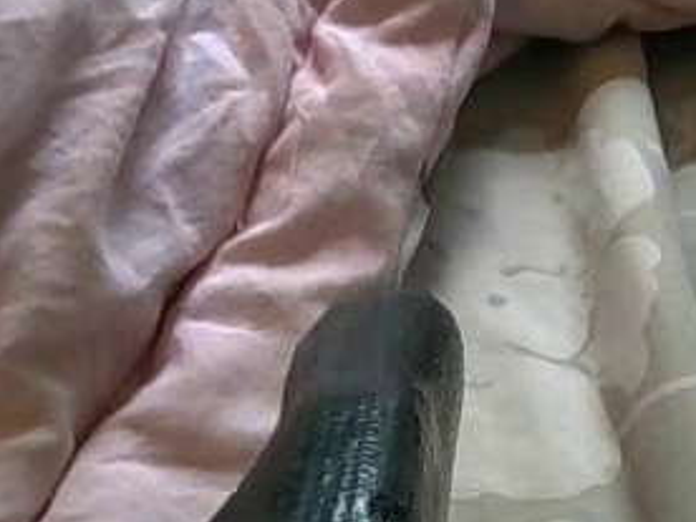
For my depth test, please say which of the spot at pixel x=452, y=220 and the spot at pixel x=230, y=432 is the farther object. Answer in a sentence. As for the spot at pixel x=452, y=220 and the spot at pixel x=230, y=432, the farther away is the spot at pixel x=452, y=220.
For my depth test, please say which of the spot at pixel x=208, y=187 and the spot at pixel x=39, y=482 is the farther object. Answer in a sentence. As for the spot at pixel x=208, y=187 and the spot at pixel x=39, y=482, the farther away is the spot at pixel x=208, y=187.
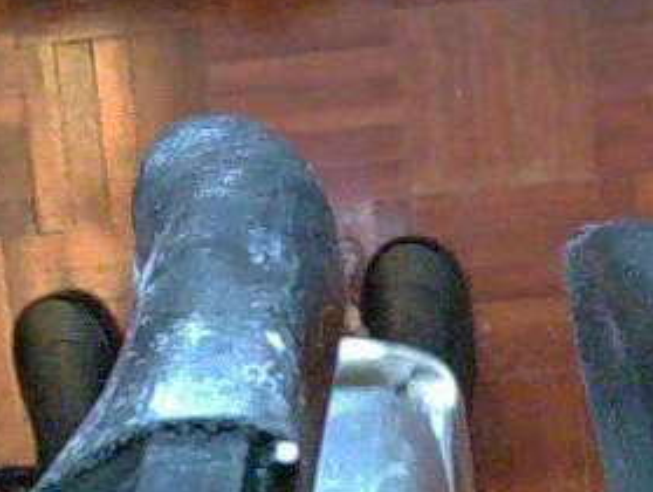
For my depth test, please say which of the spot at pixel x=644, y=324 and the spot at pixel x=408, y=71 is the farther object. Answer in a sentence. As for the spot at pixel x=644, y=324 and the spot at pixel x=408, y=71, the farther away is the spot at pixel x=408, y=71.
